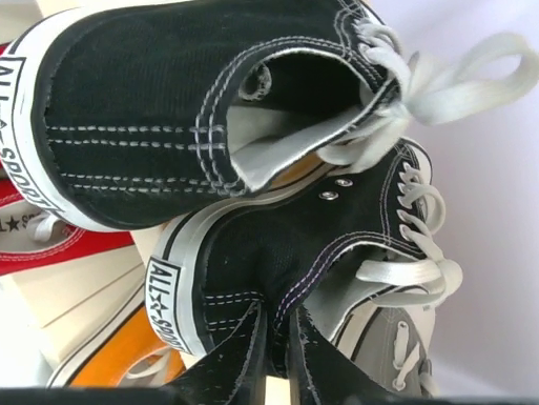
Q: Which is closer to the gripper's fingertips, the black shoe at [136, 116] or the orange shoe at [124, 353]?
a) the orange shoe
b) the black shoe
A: b
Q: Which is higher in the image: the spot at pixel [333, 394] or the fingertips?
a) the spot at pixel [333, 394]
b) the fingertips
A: b
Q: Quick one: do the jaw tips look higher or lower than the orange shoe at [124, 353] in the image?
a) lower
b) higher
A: b
